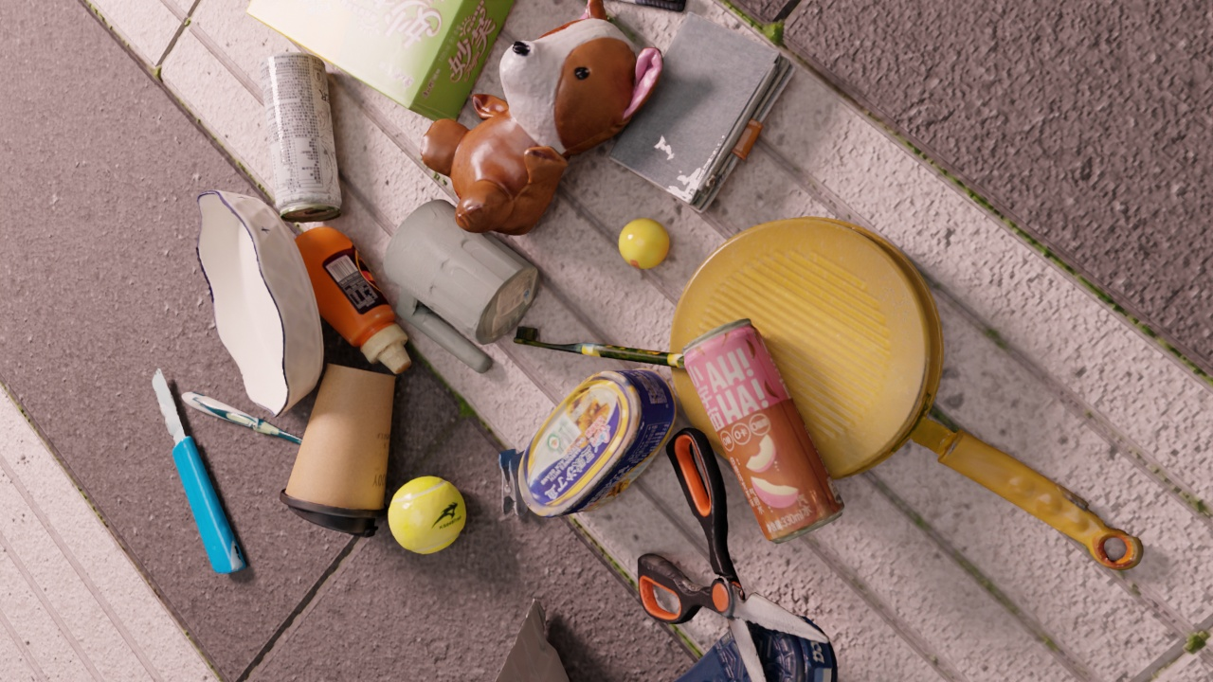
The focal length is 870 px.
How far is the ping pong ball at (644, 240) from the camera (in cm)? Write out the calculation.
Edge pixels: (617, 243), (670, 243)
Actual size across the line of sight ≈ 4.2 cm
Apparent size = 670 − 617 = 53 px
Depth = focal length × actual size / apparent size = 870 × 4.2 / 53 = 68.9 cm
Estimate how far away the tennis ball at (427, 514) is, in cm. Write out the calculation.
Edge pixels: (387, 514), (467, 514)
Actual size across the line of sight ≈ 6.9 cm
Apparent size = 467 − 387 = 80 px
Depth = focal length × actual size / apparent size = 870 × 6.9 / 80 = 75.0 cm
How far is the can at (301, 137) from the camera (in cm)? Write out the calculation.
Edge pixels: (291, 53), (309, 222)
Actual size across the line of sight ≈ 15.7 cm
Apparent size = √((309 − 291)² + (222 − 53)²) = 170 px
Depth = focal length × actual size / apparent size = 870 × 15.7 / 170 = 80.3 cm
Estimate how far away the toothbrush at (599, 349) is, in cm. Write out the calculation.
Edge pixels: (515, 333), (683, 365)
Actual size across the line of sight ≈ 13.6 cm
Apparent size = √((683 − 515)² + (365 − 333)²) = 171 px
Depth = focal length × actual size / apparent size = 870 × 13.6 / 171 = 69.2 cm
